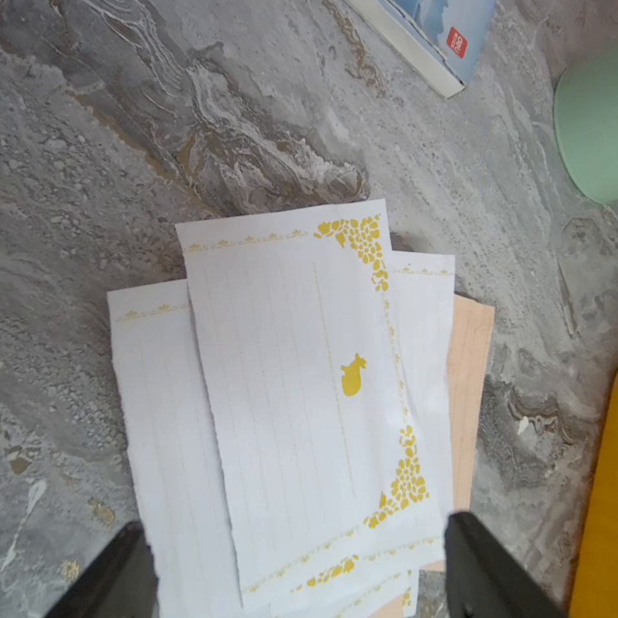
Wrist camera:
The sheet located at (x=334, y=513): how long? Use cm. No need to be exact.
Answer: close to 16 cm
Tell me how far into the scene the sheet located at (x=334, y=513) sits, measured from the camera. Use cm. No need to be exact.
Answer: About 20 cm.
